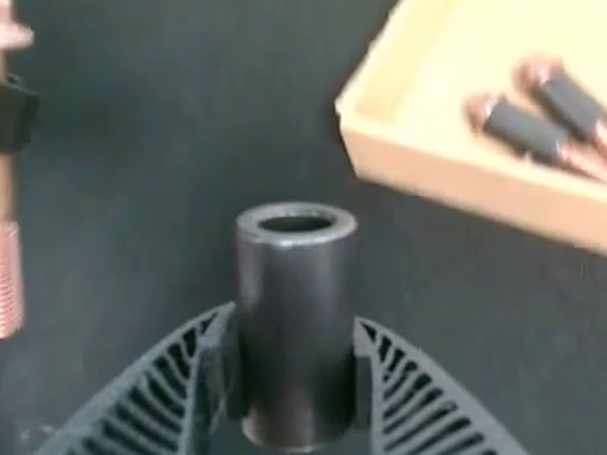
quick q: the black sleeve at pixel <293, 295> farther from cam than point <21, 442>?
no
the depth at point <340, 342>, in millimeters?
I'd say 120 millimeters.
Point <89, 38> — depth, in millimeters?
421 millimeters.
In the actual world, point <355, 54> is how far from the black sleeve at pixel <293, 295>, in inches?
Around 11.1 inches, point to point.
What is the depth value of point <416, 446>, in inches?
I'd say 3.7 inches.
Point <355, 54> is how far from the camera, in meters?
0.374 meters, roughly.
